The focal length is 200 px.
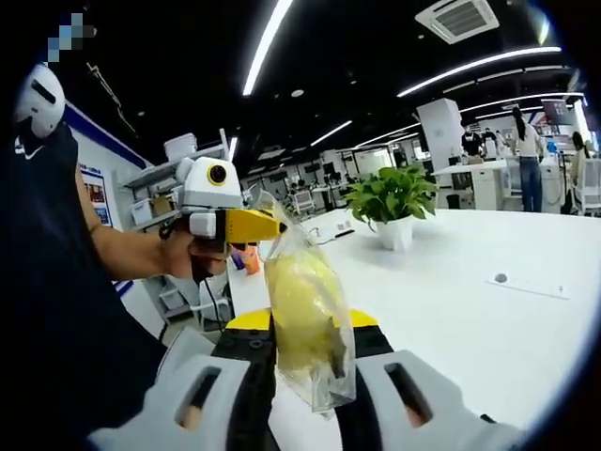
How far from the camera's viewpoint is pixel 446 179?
375.7cm

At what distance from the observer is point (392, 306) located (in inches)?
16.47

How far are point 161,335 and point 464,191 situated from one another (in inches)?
208.54

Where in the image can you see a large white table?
(470,319)

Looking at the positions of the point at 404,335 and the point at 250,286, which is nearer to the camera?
the point at 404,335

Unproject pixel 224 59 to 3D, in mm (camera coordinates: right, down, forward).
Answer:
(-943, -1991, 1679)

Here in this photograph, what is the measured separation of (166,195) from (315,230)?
1.739 metres

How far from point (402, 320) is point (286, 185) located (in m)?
5.665

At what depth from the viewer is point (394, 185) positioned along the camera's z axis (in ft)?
2.050

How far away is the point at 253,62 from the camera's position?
5.597 feet

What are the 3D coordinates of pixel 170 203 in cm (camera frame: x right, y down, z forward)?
(-149.3, -20.9, 188.9)

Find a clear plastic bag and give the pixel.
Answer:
[299, 301]

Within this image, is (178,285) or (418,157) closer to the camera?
(178,285)

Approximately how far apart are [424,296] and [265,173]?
19.134ft

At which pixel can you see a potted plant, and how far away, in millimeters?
(392,197), 604 millimeters

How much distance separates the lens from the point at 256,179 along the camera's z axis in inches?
227.18

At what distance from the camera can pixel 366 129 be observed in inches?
210.44

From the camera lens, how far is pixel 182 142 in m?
1.956

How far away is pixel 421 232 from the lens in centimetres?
76.9
